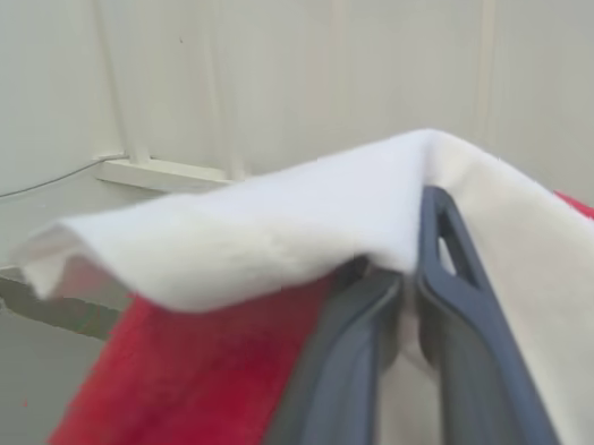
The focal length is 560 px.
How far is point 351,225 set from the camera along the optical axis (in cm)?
9.0

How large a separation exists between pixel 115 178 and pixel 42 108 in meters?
0.160

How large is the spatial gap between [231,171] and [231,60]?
177 mm

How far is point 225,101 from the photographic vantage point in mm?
847

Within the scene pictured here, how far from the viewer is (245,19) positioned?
3.438 ft

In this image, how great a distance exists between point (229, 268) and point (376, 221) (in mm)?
24

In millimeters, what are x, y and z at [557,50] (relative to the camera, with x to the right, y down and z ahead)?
(413, -273, 808)

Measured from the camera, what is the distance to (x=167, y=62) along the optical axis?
3.197 ft

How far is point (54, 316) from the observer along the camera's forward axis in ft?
3.461

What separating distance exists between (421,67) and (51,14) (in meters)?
0.598

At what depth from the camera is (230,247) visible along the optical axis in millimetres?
89

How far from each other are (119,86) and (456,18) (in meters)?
0.568

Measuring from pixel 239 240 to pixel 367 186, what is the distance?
25 mm

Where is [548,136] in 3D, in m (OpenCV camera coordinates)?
(0.425, -0.143, 0.878)

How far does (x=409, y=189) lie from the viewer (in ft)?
0.324

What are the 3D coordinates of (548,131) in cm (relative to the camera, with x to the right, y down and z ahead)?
(42.4, -15.0, 87.5)

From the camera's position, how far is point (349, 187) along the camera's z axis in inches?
3.83

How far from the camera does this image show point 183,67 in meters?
0.986
